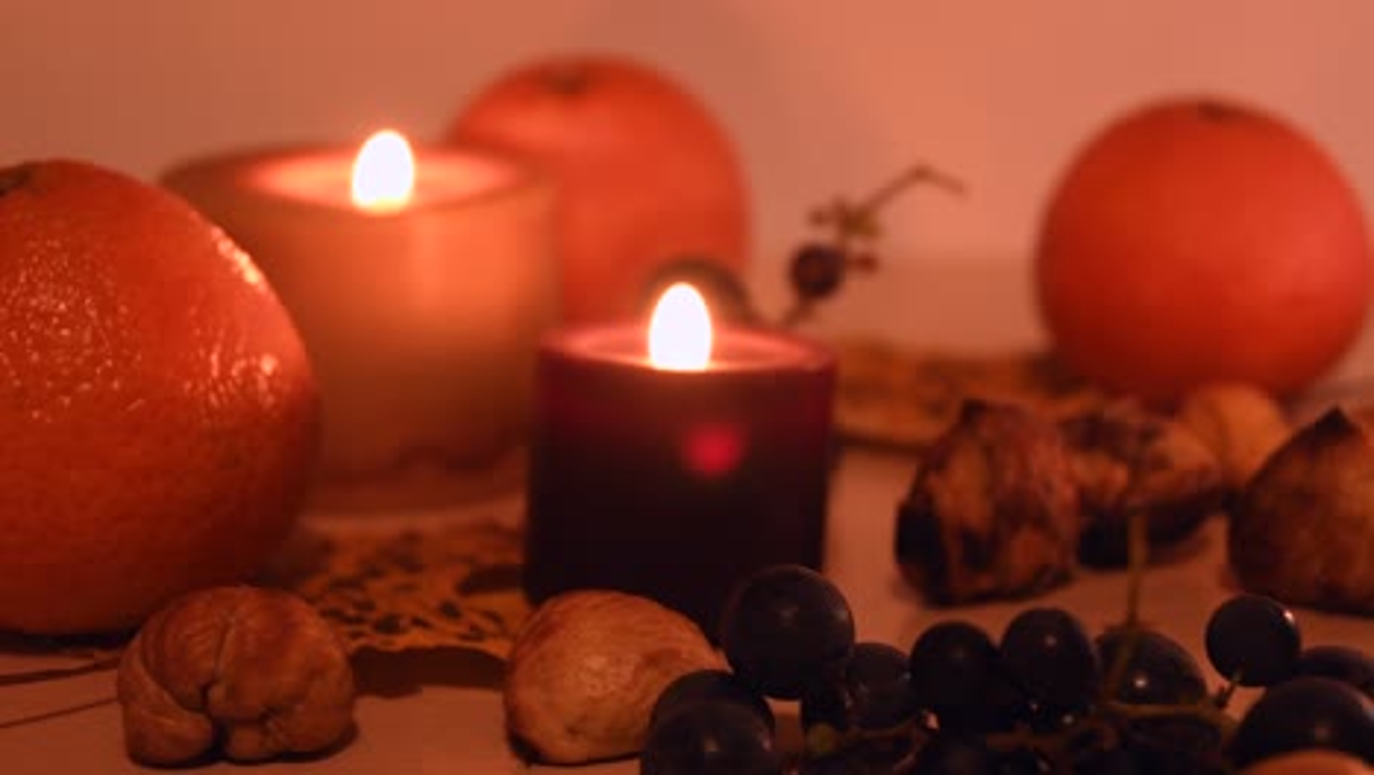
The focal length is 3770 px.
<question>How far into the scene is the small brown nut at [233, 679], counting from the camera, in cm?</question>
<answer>52.0</answer>
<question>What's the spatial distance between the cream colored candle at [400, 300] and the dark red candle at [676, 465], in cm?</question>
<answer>8.1</answer>
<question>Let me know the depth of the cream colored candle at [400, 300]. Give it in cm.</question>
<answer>63.5</answer>
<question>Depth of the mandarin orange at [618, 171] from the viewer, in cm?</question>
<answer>71.8</answer>
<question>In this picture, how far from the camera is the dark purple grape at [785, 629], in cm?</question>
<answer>51.1</answer>
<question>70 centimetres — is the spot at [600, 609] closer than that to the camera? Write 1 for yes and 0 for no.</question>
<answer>1</answer>
